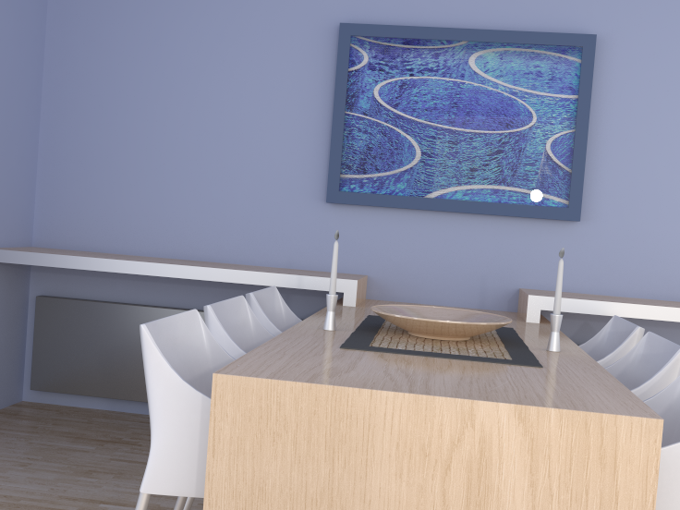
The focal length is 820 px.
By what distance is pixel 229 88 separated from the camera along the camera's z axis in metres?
4.26

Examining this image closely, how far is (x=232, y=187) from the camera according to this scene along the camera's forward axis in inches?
168

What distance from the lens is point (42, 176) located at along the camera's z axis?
14.5ft

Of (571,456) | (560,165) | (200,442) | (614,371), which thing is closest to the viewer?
(571,456)

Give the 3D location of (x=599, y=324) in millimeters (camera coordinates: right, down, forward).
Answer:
(1280, 345, 4042)

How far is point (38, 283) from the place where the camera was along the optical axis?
4.43m

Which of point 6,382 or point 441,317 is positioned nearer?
point 441,317

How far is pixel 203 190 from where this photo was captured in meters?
4.29

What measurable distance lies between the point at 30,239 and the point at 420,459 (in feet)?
10.5

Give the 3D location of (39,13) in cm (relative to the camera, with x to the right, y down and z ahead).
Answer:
(-158, -127, 430)

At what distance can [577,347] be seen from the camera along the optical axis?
9.43 feet

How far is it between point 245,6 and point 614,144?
1.99m

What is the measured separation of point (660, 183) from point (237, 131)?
6.98ft

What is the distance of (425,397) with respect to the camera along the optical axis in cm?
183

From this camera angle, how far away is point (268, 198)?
4247mm

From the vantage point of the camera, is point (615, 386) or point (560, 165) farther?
point (560, 165)

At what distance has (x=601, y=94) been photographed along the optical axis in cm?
402

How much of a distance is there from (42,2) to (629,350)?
3.39 m

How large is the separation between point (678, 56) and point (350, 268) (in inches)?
74.9

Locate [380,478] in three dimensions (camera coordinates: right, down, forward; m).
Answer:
(0.09, 0.50, 1.85)

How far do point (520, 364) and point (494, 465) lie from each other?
1.96 ft

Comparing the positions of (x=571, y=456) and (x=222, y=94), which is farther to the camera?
(x=222, y=94)

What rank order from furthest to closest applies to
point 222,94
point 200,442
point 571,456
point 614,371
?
point 222,94 → point 614,371 → point 200,442 → point 571,456
